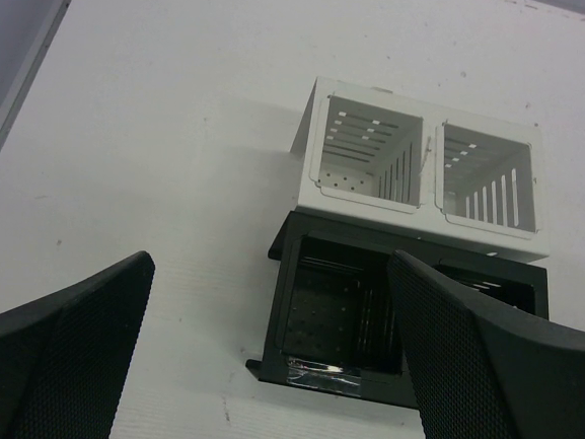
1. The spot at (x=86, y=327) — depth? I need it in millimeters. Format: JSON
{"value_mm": 95}
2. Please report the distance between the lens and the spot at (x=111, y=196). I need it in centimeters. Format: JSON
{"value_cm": 37}
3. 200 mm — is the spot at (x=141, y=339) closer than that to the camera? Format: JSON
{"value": false}
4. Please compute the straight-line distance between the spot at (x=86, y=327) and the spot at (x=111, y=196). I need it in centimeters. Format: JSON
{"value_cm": 31}
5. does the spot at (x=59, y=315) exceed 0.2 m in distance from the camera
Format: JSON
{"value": false}
